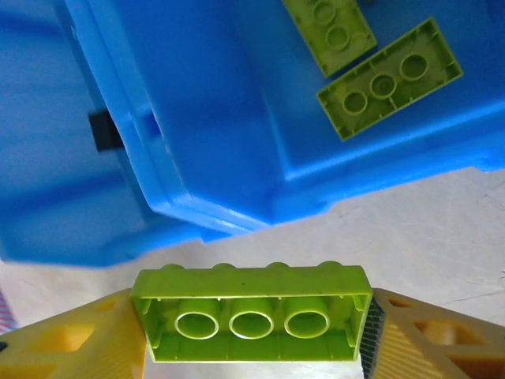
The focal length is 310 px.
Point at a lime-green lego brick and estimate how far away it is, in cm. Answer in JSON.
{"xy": [418, 63], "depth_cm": 15.5}
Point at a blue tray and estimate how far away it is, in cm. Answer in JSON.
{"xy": [209, 84], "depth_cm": 15.8}
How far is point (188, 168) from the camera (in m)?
0.12
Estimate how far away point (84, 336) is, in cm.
7.0
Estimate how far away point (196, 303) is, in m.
0.09
